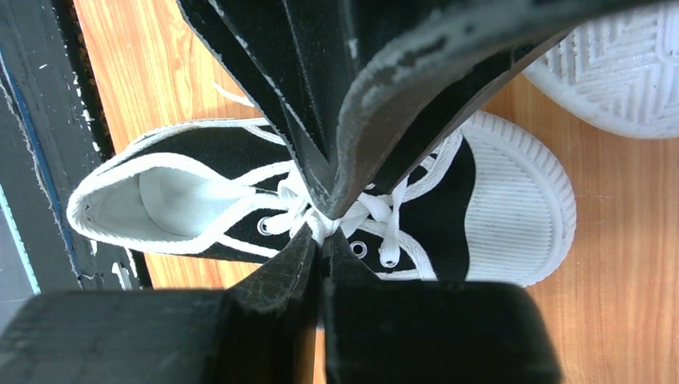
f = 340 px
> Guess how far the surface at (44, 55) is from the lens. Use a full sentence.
Along the camera's viewing axis, the surface at (44, 55) is 25.7 cm out.
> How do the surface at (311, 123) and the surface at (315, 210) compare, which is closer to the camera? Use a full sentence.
Comparing the surface at (311, 123) and the surface at (315, 210), the smaller distance from the camera belongs to the surface at (311, 123).
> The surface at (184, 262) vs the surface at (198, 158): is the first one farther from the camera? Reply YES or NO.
YES.
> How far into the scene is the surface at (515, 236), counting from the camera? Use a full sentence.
In camera coordinates, the surface at (515, 236) has a depth of 15.1 cm.
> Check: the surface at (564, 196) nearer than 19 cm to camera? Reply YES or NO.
YES.
